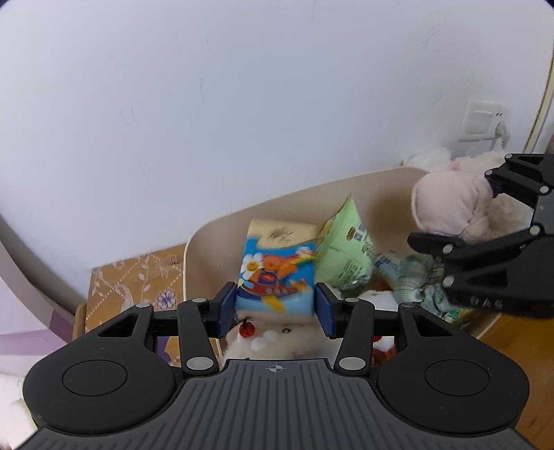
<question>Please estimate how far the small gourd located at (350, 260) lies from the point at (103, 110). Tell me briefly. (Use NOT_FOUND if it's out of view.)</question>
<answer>NOT_FOUND</answer>
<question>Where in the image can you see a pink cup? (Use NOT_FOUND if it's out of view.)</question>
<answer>NOT_FOUND</answer>
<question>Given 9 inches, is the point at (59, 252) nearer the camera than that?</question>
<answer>No</answer>
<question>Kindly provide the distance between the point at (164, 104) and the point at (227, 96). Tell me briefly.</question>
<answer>Taking depth into account, the point at (164, 104) and the point at (227, 96) are 2.8 inches apart.</answer>
